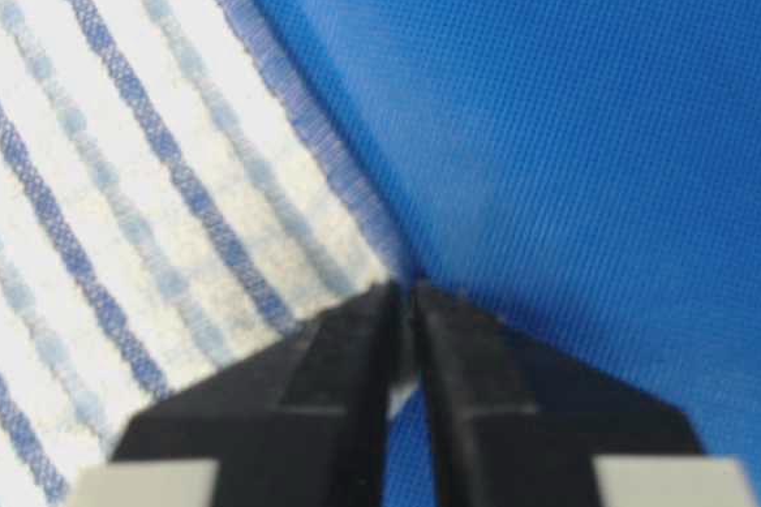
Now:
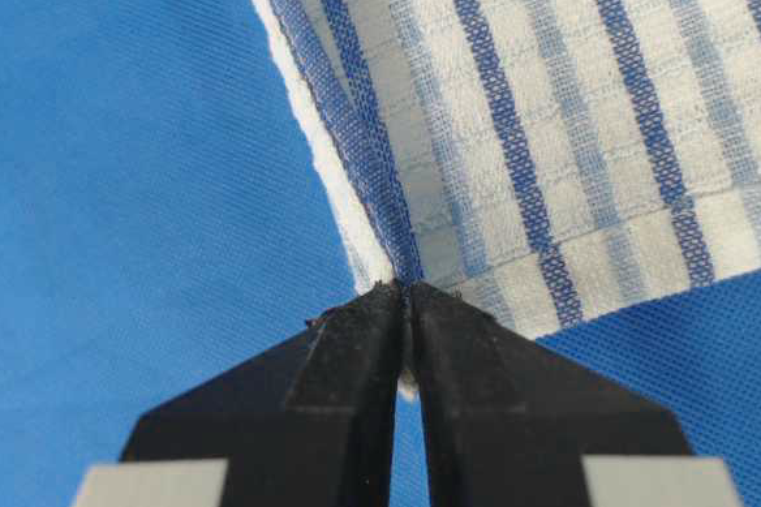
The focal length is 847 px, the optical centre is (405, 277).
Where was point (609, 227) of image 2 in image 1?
out of view
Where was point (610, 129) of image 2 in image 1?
out of view
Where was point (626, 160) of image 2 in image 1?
out of view
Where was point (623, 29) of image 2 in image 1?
out of view
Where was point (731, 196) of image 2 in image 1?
out of view
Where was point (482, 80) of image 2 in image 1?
out of view
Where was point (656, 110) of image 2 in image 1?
out of view
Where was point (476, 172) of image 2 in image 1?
out of view
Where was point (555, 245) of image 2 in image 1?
out of view
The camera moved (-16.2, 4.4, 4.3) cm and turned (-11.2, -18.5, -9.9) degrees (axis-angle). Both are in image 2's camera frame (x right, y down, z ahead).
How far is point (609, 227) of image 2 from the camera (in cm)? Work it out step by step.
Same point in image 1: out of view, so can't triangulate
Depth by eye ~ 18.4 cm
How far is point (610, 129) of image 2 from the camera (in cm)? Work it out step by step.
Same point in image 1: out of view, so can't triangulate
Depth by eye ~ 18.2 cm
